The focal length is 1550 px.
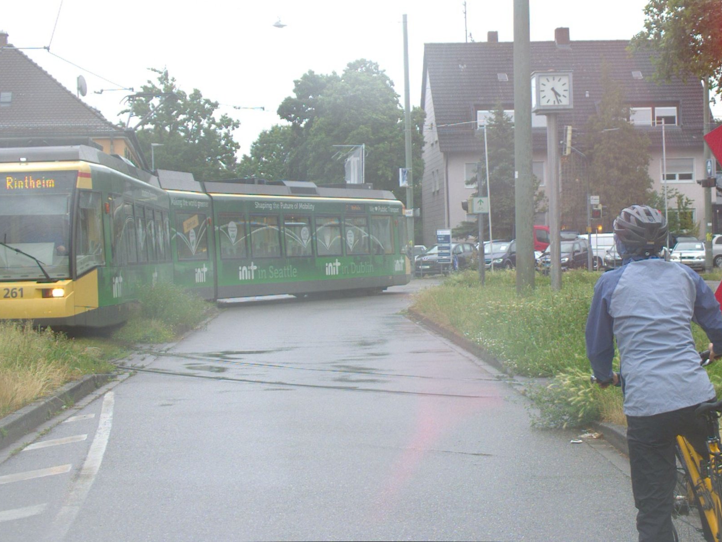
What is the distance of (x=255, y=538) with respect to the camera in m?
8.01

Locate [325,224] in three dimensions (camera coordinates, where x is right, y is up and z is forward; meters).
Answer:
(-1.02, 1.33, 44.53)

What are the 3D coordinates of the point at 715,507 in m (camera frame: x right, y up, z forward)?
(1.39, -0.92, 6.06)

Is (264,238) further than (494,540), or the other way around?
(264,238)

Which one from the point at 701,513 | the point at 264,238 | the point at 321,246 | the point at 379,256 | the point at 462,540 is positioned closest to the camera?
the point at 701,513

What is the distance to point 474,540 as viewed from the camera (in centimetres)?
791

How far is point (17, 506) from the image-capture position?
29.0ft

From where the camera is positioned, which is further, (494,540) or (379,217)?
(379,217)

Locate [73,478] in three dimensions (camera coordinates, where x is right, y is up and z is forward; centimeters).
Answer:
(-167, -120, 900)

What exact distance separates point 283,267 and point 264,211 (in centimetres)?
180

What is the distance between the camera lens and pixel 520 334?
20.0 m

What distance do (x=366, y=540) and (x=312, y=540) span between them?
0.30 meters

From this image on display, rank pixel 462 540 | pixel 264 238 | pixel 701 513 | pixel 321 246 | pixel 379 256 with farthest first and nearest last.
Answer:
pixel 379 256
pixel 321 246
pixel 264 238
pixel 462 540
pixel 701 513

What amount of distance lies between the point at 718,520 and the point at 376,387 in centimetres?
1047

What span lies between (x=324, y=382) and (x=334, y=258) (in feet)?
91.6

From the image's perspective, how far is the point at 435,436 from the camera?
38.9 ft

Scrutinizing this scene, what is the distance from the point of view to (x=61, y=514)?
8741mm

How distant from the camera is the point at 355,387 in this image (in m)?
15.9

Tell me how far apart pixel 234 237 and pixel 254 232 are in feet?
3.46

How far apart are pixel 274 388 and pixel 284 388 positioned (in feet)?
0.72

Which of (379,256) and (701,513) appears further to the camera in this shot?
(379,256)

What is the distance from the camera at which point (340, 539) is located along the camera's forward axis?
26.1ft

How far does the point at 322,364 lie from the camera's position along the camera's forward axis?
19.7 meters
